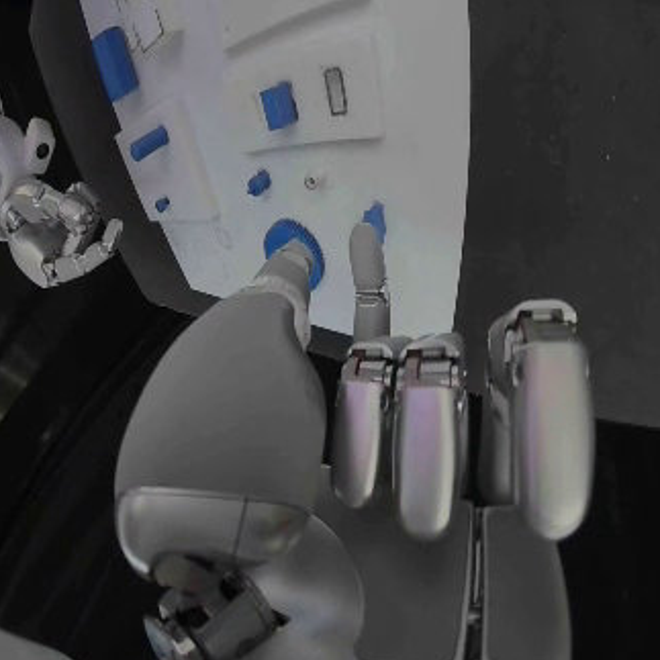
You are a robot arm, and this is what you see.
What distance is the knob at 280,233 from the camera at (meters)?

0.227 m.

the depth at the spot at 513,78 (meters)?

0.103 m.

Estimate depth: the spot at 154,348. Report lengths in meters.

1.122 m.

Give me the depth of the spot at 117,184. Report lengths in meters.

0.341 m.

